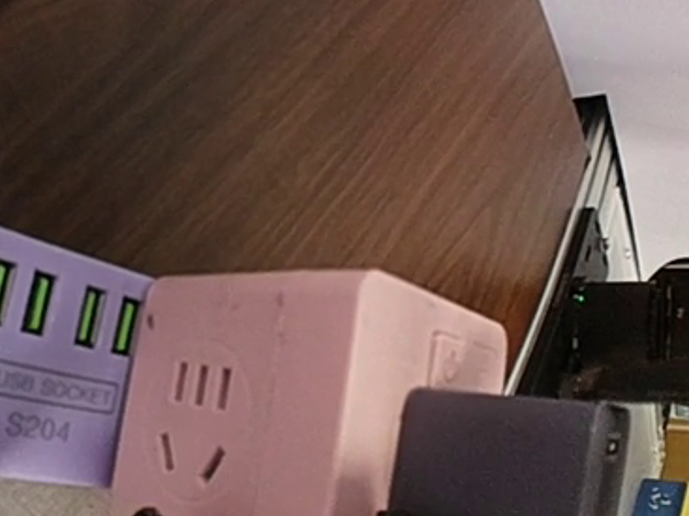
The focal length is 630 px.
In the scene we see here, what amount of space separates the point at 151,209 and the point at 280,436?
9.3 centimetres

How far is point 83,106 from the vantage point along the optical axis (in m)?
0.152

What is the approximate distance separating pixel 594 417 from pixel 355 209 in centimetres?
16.7

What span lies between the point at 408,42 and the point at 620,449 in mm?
227

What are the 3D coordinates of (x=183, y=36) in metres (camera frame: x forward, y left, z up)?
(0.179, 0.048, 0.067)

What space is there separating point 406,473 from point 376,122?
18.1 cm

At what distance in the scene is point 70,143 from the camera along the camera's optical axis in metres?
0.150

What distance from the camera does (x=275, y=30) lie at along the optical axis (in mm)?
210

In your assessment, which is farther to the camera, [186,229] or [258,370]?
[186,229]

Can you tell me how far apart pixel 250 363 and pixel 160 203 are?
3.15 inches

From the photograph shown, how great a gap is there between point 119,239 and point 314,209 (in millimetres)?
81

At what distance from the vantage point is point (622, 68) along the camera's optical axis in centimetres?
49.8

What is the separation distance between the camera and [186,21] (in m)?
0.179

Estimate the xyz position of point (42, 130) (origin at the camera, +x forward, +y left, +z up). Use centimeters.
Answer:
(14.3, 7.5, 3.2)

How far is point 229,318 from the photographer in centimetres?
11.6

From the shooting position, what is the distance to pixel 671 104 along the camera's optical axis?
0.506 metres

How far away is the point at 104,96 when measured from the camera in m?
0.157

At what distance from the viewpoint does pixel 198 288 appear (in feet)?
0.409

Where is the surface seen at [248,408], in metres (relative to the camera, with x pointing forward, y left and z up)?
(0.107, 0.016, -0.026)

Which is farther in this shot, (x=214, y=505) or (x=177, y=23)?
(x=177, y=23)

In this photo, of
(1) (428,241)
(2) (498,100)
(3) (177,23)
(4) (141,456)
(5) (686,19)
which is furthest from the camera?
(5) (686,19)

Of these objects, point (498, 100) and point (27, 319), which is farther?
point (498, 100)

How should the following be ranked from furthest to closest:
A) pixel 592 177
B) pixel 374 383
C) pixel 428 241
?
pixel 592 177 → pixel 428 241 → pixel 374 383
